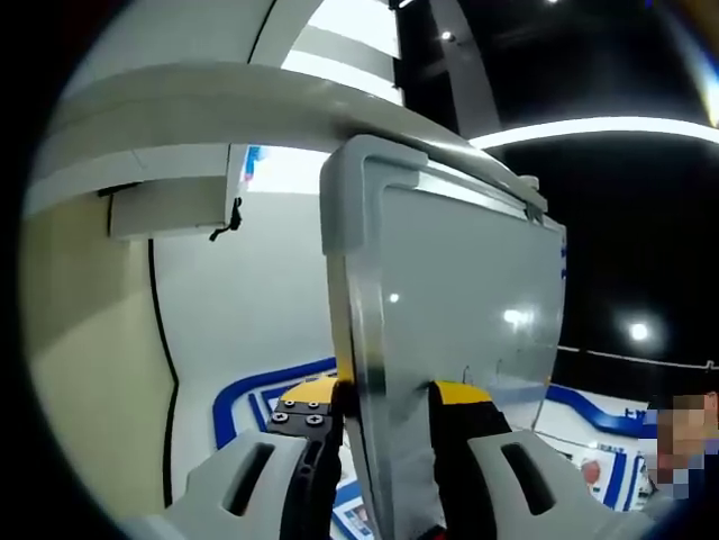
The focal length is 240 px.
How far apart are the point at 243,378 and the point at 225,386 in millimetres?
136

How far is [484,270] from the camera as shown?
0.169 m

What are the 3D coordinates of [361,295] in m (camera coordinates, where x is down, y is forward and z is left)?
(0.009, 0.094, 0.005)

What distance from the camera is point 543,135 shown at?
1.213 meters

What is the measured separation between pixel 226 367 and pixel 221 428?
39.2cm

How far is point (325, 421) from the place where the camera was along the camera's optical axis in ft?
0.235

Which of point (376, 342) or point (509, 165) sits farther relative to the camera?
point (509, 165)

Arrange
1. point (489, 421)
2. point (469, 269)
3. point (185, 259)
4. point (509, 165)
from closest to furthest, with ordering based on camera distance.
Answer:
point (489, 421) < point (469, 269) < point (185, 259) < point (509, 165)

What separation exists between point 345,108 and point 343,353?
108 millimetres

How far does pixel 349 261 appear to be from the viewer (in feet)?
0.300

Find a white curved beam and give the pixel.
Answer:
[202, 101]

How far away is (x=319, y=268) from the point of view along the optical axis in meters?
1.519

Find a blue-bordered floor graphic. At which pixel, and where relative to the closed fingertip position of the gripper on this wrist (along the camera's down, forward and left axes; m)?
(257,394), offset (0.672, 1.024, 0.682)

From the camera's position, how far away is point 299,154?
4.418 ft

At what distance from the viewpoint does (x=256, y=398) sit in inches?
43.79

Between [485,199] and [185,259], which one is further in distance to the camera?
[185,259]

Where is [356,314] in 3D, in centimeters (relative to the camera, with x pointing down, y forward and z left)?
(1.7, 9.3, 0.7)

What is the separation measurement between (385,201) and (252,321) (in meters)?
1.390

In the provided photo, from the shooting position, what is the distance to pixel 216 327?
3.624 ft
